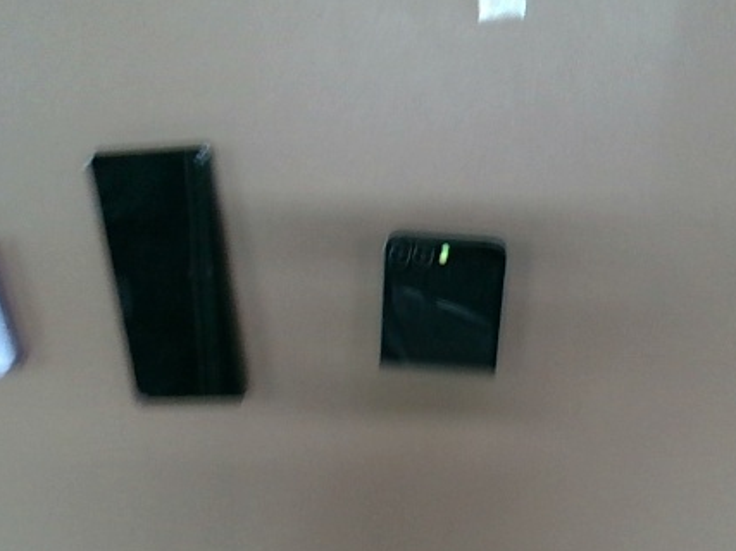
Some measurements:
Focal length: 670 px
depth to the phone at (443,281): 39.1 cm
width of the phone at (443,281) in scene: 6.9 cm
